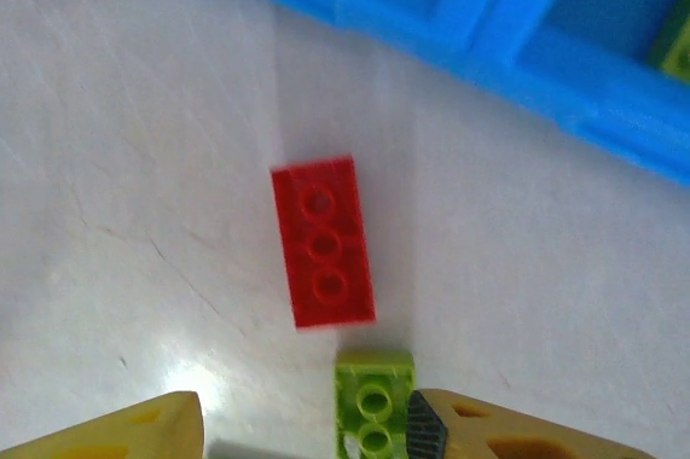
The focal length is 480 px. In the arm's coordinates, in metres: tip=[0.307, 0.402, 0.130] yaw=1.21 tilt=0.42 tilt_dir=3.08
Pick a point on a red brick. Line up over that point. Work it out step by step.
Red brick: pixel (324, 242)
Where the gripper would land: (335, 313)
Offset right in the image ≈ -0.004 m
Offset up in the image ≈ 0.027 m
Image right, in the arm's axes = (cos(yaw), sin(yaw)) = (cos(1.21), sin(1.21)) = (0.353, 0.936)
Image up, in the arm's axes = (-sin(yaw), cos(yaw)) = (-0.936, 0.353)
Move = offset right × image right + offset up × image up = -0.004 × (0.353, 0.936) + 0.027 × (-0.936, 0.353) = (-0.027, 0.006) m
New position = tip + move = (0.307, 0.402) + (-0.027, 0.006) = (0.280, 0.408) m
Distance to move = √((-0.027)² + 0.006²) = 0.028 m
Lined up already (within 0.02 m)? 0.028 ≥ 0.02, so no
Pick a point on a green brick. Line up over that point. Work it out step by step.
Green brick: pixel (375, 446)
Where the gripper would land: (335, 313)
Offset right in the image ≈ 0.015 m
Offset up in the image ≈ -0.055 m
Image right, in the arm's axes = (cos(yaw), sin(yaw)) = (cos(1.21), sin(1.21)) = (0.353, 0.936)
Image up, in the arm's axes = (-sin(yaw), cos(yaw)) = (-0.936, 0.353)
Move = offset right × image right + offset up × image up = 0.015 × (0.353, 0.936) + (-0.055) × (-0.936, 0.353) = (0.057, -0.005) m
New position = tip + move = (0.307, 0.402) + (0.057, -0.005) = (0.364, 0.397) m
Distance to move = √(0.057² + (-0.005)²) = 0.057 m
Lined up already (within 0.02 m)? 0.057 ≥ 0.02, so no
